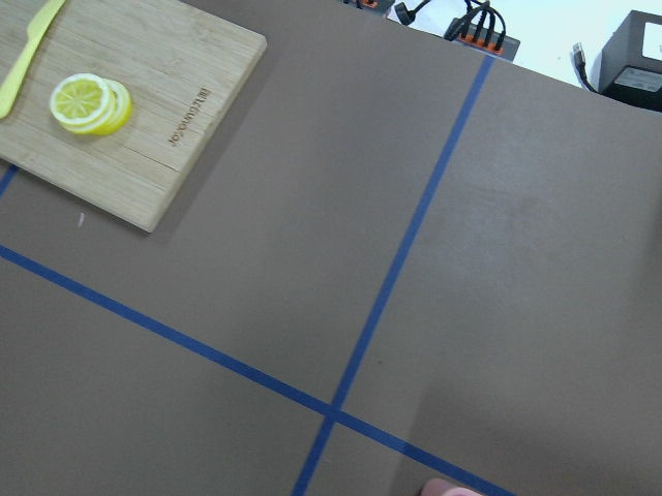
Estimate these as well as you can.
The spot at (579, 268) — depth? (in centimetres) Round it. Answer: 45 cm.
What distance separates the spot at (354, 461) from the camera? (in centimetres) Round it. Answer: 40 cm.
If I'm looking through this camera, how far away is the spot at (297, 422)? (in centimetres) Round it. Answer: 41 cm.
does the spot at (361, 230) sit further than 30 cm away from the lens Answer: Yes.
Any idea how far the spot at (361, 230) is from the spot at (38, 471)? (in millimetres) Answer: 352 mm.
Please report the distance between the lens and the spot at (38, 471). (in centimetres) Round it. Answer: 41 cm.
